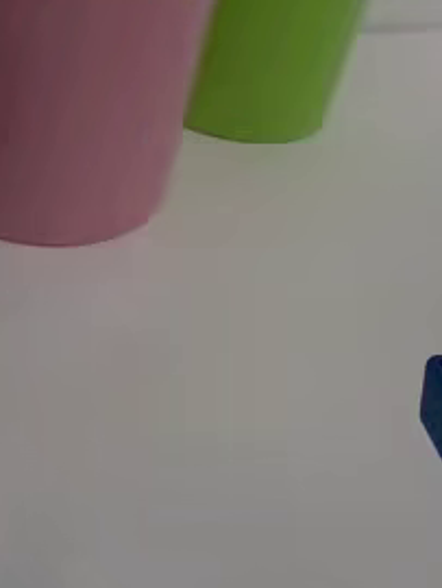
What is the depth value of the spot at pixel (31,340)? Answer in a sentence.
That's 377 mm.

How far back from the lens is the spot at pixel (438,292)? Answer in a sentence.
It's roughly 469 mm from the lens.

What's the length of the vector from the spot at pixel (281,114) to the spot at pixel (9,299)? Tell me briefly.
About 236 mm apart.

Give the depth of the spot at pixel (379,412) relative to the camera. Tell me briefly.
Looks like 386 mm.

